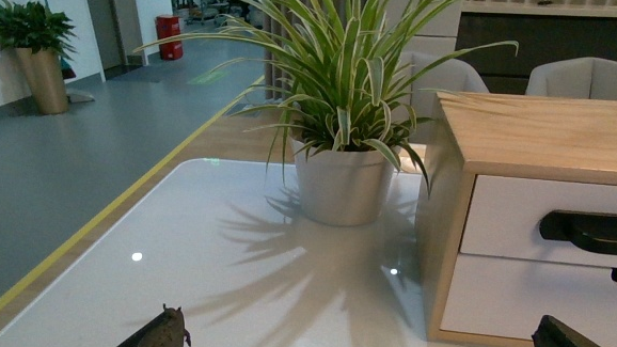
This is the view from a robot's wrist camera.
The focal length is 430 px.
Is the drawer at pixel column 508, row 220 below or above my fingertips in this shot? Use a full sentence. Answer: In the shot, the drawer at pixel column 508, row 220 is above the fingertips.
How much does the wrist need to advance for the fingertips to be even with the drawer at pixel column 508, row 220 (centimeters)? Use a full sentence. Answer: The forward offset of the drawer at pixel column 508, row 220 from the gripper's fingertips along the gripper's axis is 25.6 cm.
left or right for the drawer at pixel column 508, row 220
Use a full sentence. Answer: The drawer at pixel column 508, row 220 is positioned to the gripper's right.
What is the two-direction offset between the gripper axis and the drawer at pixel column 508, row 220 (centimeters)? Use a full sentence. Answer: The in-plane displacement from the gripper axis to the drawer at pixel column 508, row 220 amounts to 16.2 cm right and 10.7 cm down.
